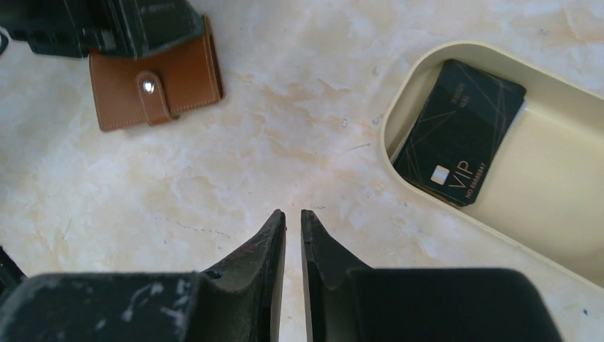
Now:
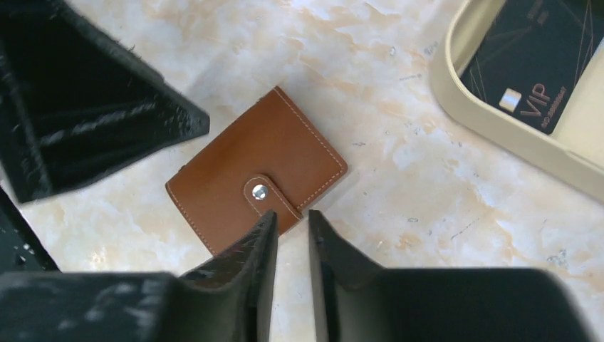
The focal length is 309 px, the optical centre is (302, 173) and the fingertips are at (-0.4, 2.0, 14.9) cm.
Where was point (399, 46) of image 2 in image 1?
[350, 118]
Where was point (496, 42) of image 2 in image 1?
[426, 124]
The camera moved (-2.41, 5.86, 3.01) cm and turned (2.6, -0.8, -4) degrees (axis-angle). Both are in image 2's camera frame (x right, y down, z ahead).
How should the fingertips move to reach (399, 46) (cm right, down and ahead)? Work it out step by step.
In image 1: (350, 118)
Lens distortion: small
Corrected for the turn = (350, 118) rotated by (-2.6, 0.8, 4) degrees = (357, 136)
Parallax in y = 136 - 46 = 90 px
Pixels from centre = 136 - 173 = -37 px
Depth = (focal length * move down - pixels from centre * move ahead) / parallax = (309 * 5.86 - (-37) * 3.01) / 90 = (1810.74 - (-111.37)) / 90 = 1922.11 / 90 = 21.4 cm
Right of the camera = (x - centre x) * depth / focal length = (399 - 302) * 21.4 / 309 = 6.7 cm
Down from the camera = (y - centre y) * depth / focal length = (46 - 173) * 21.4 / 309 = -8.8 cm
Offset = (right, down, depth) - fingertips = (6.7, -8.8, 21.4) - (-0.4, 2.0, 14.9) = (7.1, -10.8, 6.5) cm
Would closing now pinch that exact spot? no
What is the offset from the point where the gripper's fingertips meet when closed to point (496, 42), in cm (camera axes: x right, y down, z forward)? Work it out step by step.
In image 1: (426, 124)
Lens distortion: small
Corrected for the turn = (426, 124) rotated by (-2.6, 0.8, 4) degrees = (433, 147)
Parallax in y = 147 - 42 = 105 px
Pixels from centre = 147 - 173 = -26 px
Depth = (focal length * move down - pixels from centre * move ahead) / parallax = (309 * 5.86 - (-26) * 3.01) / 105 = (1810.74 - (-78.26)) / 105 = 1889 / 105 = 18.0 cm
Right of the camera: about 11.5 cm
Down from the camera: about -7.7 cm
Offset = (right, down, depth) - fingertips = (11.5, -7.7, 18.0) - (-0.4, 2.0, 14.9) = (11.9, -9.7, 3.1) cm
Would closing now pinch that exact spot? no
